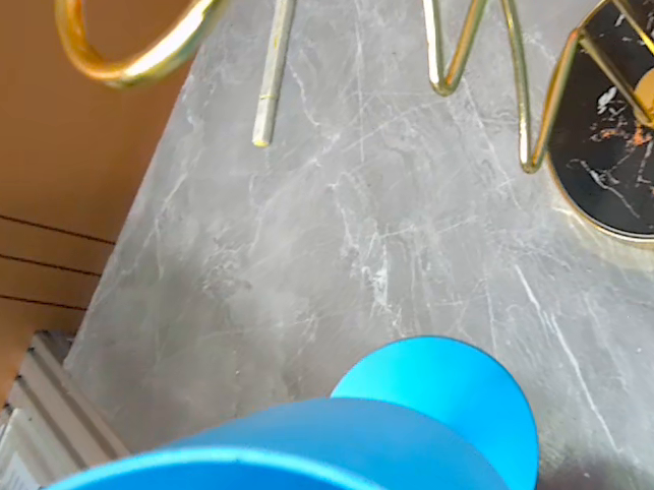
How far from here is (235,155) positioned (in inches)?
25.70

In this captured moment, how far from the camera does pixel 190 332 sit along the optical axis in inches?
25.22

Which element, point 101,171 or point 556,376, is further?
point 101,171

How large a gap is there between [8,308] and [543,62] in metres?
0.60

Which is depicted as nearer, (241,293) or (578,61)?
(578,61)

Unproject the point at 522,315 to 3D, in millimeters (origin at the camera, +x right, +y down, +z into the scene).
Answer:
(116, 40, 401)

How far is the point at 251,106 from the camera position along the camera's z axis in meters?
0.65

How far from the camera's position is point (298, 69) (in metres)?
0.61

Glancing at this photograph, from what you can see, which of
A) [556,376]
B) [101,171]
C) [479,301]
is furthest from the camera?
[101,171]

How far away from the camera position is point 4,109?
2.428 ft

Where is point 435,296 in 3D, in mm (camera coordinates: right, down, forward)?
(72, 32, 454)

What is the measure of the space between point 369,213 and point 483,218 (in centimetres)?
10.2

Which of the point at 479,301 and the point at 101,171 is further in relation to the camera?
the point at 101,171

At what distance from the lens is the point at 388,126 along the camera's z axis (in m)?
0.52

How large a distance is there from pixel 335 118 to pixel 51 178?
0.34 m

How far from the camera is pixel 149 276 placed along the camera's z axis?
0.71 meters

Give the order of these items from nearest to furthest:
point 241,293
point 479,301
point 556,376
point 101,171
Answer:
1. point 556,376
2. point 479,301
3. point 241,293
4. point 101,171

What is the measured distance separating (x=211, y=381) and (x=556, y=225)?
0.32 metres

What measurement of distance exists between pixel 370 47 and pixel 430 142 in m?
0.11

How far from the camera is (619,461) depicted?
336 mm

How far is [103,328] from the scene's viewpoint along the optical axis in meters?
0.74

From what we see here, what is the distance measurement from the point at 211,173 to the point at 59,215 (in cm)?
20.1

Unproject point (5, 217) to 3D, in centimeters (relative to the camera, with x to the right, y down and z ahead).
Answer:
(-27.9, -2.4, 77.5)
